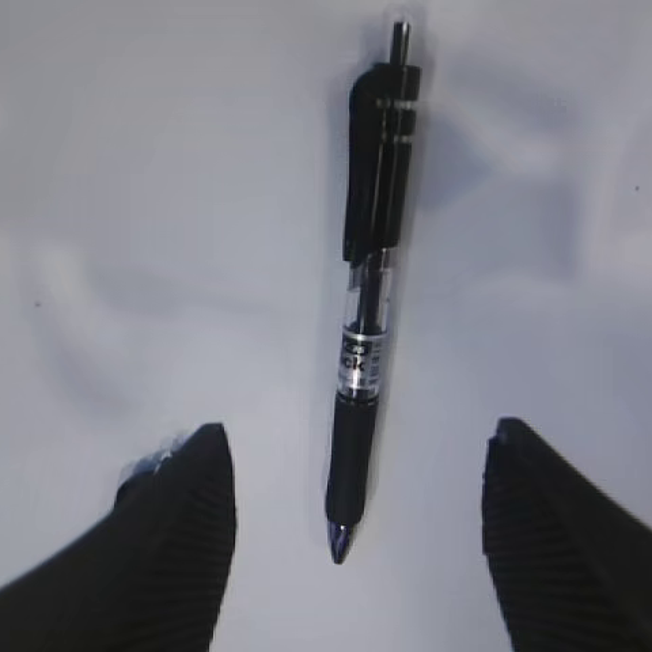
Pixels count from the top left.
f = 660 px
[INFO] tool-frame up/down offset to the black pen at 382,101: 52 mm up
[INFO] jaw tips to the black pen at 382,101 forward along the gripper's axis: 59 mm
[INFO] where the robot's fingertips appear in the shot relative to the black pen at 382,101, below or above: below
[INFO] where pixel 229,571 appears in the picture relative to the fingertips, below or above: below
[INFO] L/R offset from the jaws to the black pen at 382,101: 8 mm to the right
